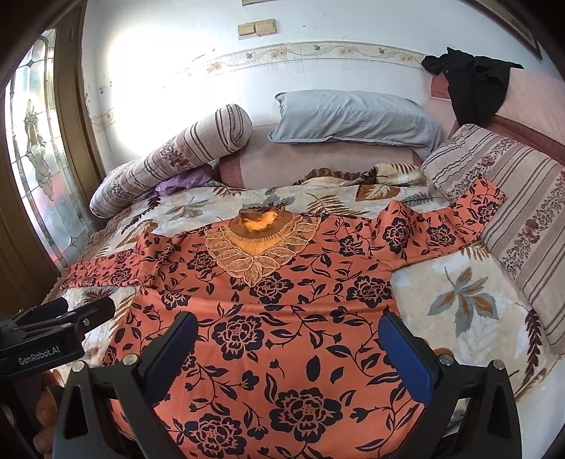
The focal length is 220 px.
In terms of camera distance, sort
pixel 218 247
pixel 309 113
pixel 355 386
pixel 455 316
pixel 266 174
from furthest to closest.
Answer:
pixel 266 174, pixel 309 113, pixel 218 247, pixel 455 316, pixel 355 386

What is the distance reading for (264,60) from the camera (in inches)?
28.66

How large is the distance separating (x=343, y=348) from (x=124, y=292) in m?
0.406

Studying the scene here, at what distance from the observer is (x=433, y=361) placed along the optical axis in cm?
6.6

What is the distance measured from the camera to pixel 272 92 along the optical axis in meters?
0.832

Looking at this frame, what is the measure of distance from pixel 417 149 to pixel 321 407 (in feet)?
2.637

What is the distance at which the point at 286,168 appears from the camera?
2.360 ft

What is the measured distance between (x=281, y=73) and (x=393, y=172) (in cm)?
67.8

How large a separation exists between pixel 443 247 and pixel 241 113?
0.667 m

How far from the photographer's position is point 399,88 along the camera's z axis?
0.733 metres

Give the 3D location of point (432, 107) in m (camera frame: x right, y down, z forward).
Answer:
(0.602, -0.576, 0.606)

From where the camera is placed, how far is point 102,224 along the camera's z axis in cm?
73.8

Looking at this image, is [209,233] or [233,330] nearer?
[233,330]

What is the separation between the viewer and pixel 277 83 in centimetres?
80.3

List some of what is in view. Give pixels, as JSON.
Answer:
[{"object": "striped cushion", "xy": [523, 226]}]

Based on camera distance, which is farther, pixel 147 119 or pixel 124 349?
pixel 147 119

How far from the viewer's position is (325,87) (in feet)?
2.620

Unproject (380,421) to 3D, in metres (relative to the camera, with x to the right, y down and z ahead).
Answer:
(0.104, 0.190, 0.165)
